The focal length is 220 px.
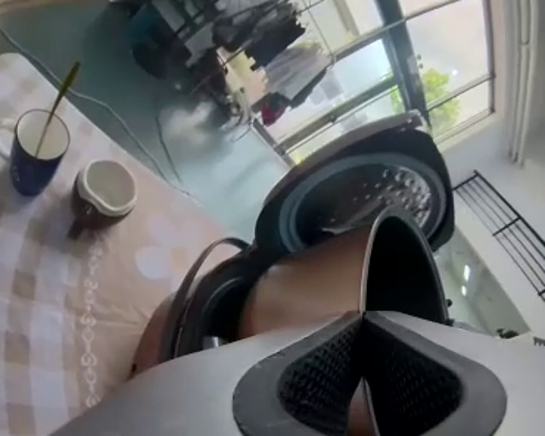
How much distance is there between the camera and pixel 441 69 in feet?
8.04

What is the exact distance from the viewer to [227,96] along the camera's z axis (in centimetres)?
255.1

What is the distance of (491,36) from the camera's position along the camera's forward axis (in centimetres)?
177.0

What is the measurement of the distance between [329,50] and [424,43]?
4.990 ft

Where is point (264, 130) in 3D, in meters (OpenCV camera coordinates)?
(-0.174, -1.332, 3.399)

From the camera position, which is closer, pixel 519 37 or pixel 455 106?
pixel 519 37

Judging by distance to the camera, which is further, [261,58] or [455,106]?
[455,106]

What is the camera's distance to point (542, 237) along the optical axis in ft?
6.90

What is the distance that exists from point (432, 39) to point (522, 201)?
147.40 inches

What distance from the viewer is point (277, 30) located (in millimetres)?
1942

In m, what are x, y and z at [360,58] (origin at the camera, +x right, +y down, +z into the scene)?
(1.065, -2.276, 2.538)

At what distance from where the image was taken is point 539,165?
8.090 feet

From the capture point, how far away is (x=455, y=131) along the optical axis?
3232 millimetres

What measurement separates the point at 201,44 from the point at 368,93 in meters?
2.40

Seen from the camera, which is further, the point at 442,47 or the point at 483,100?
the point at 483,100

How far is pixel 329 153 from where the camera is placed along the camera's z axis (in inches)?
8.29

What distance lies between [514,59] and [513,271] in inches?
155.14
